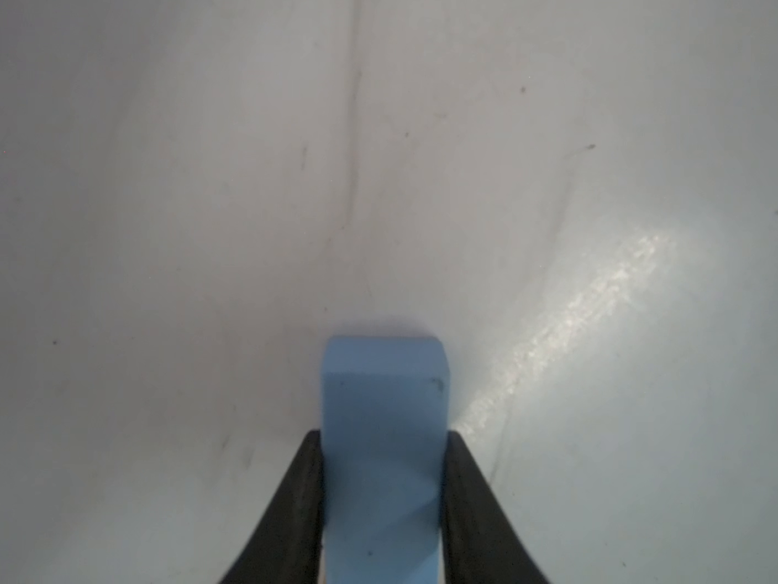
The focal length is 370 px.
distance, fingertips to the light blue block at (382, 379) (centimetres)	3
